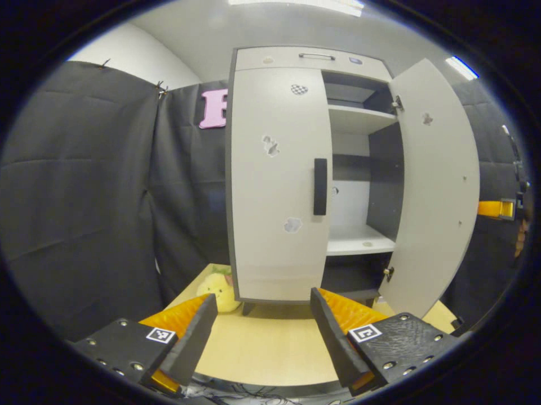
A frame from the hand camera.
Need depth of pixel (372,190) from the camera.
The z-distance from the camera to pixel (372,190) is 68.6cm.
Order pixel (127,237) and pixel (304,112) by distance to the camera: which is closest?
Comparing pixel (127,237) with pixel (304,112), the nearer to the camera is pixel (304,112).
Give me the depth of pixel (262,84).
The z-distance from the camera to pixel (262,84) is 40.3cm.
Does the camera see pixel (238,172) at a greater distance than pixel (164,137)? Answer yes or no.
no
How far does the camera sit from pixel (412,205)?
Pixel (412,205) lies at roughly 39.8cm from the camera.
